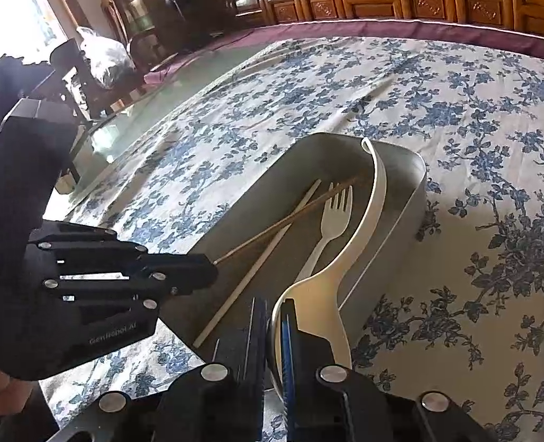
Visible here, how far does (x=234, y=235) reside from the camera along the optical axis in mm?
260

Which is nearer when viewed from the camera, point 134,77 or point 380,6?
point 380,6

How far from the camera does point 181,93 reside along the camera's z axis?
688mm

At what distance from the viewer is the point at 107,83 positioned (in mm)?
1553

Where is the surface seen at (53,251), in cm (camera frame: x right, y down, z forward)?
(-11.9, 1.6, 14.9)

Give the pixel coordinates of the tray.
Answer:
(413, 185)

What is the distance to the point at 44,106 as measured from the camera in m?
0.087

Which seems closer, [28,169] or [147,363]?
[28,169]

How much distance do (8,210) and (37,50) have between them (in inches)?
154.21

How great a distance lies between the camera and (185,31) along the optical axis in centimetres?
154.3

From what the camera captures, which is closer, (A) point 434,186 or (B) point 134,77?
(A) point 434,186

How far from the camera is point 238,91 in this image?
56.8cm

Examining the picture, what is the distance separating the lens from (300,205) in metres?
0.302

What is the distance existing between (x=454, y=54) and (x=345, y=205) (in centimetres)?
41.3

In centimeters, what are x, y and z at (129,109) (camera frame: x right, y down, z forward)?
(-37.6, -29.6, 77.0)

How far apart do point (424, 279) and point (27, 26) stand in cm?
414.9

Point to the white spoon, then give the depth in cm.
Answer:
[331, 290], 14.4 cm

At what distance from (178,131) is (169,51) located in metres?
1.383

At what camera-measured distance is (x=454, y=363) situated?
0.168 m
